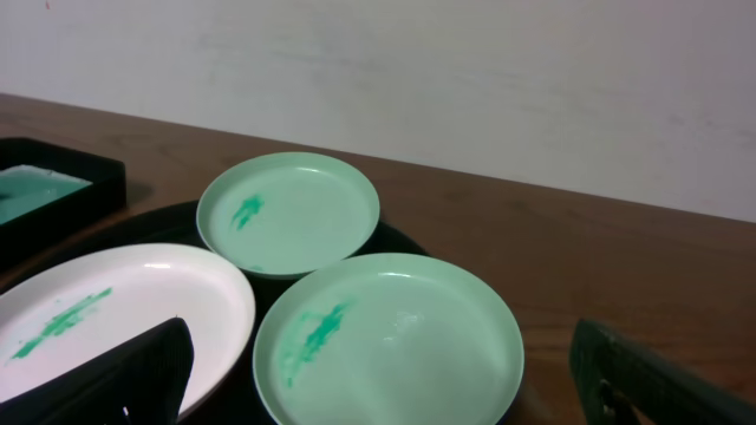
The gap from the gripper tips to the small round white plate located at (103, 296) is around 30.3 centimetres.
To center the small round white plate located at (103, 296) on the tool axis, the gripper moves 21.8 centimetres to the left and 11.7 centimetres down.
